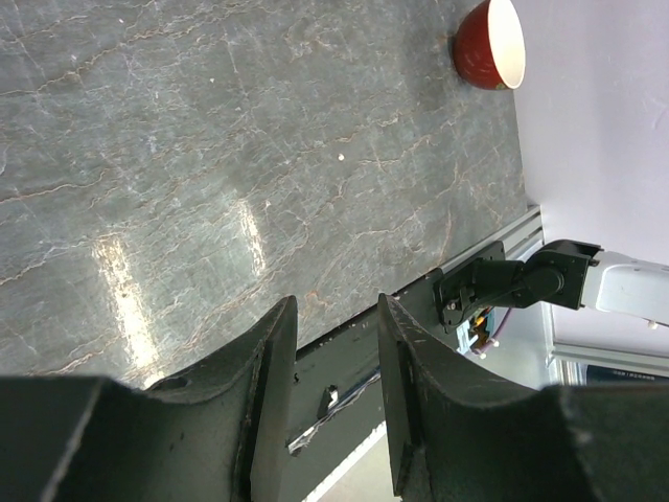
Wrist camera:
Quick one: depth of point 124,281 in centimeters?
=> 24.6 centimeters.
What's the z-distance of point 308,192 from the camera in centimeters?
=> 35.4 centimeters.
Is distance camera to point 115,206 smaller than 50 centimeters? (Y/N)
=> Y.
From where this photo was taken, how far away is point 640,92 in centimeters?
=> 61.8 centimeters.
